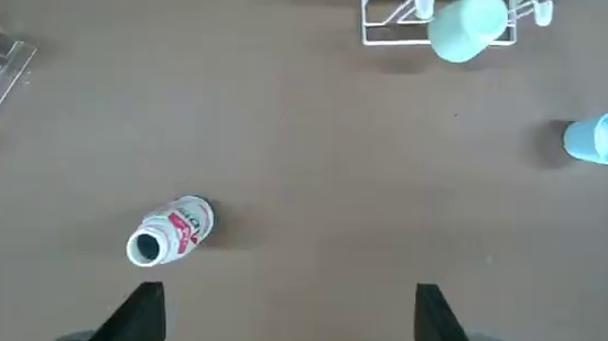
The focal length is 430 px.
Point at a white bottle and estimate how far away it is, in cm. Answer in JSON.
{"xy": [173, 230], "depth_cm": 45.4}
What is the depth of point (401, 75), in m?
0.632
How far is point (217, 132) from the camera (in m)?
0.616
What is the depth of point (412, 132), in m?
0.633
